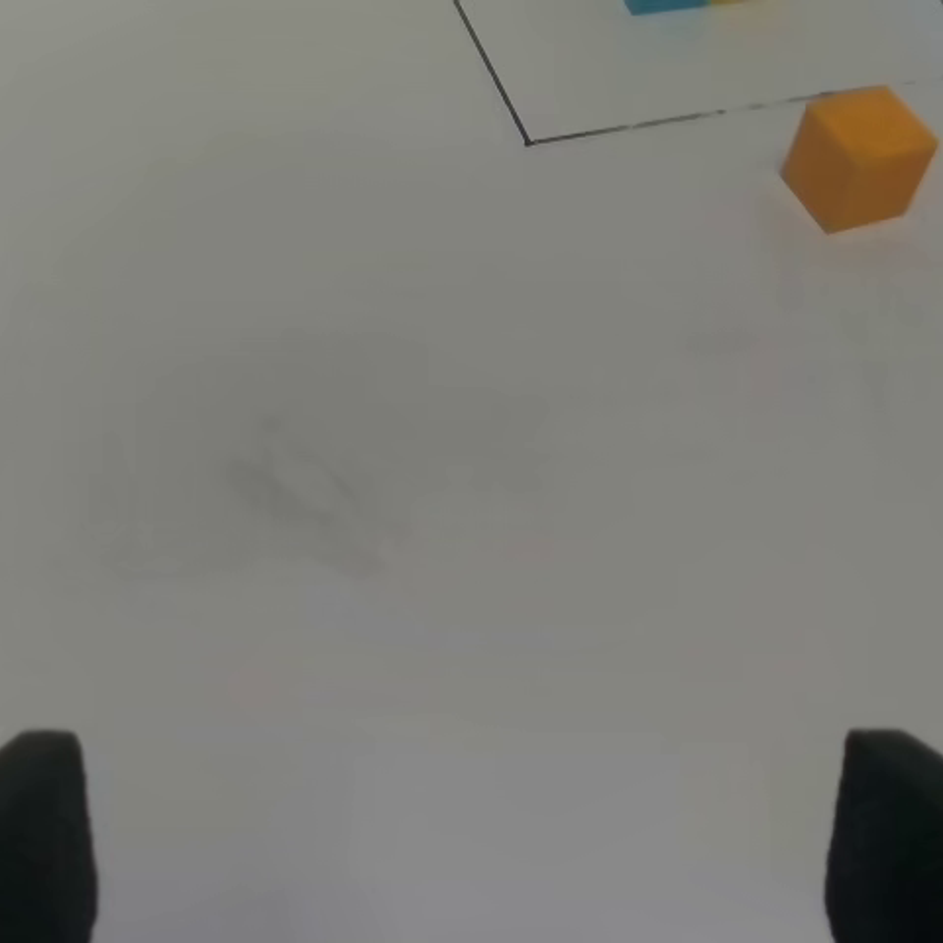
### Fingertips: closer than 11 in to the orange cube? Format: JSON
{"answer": false}

